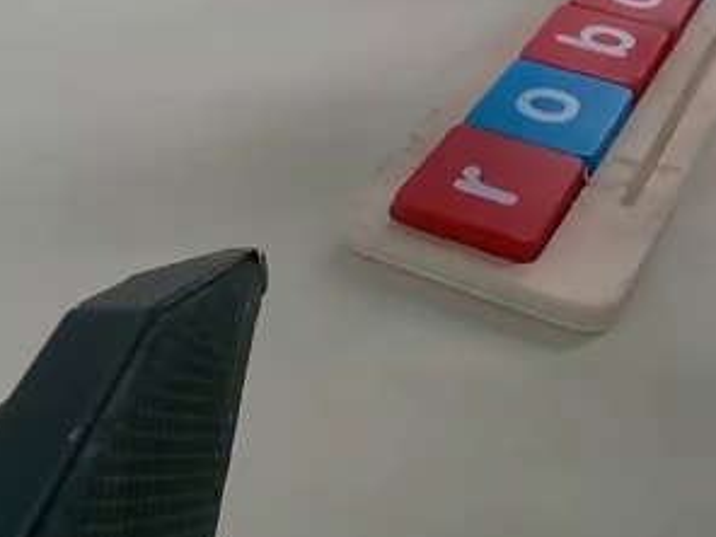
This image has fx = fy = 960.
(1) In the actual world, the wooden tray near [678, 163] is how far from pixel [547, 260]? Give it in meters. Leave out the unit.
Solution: 0.047
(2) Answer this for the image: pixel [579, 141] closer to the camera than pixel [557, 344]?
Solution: no
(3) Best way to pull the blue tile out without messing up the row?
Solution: Grip it by its exposed side edges and lift straight up so the neighboring tiles stay put.
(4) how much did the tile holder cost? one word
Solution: Unknown
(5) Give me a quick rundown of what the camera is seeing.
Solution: A pale wooden holder with a row of red and blue lettered tiles sits on a light, plain surface and runs out of frame at the top right. A dark, ribbed gripper finger comes in from the lower left, not touching anything.
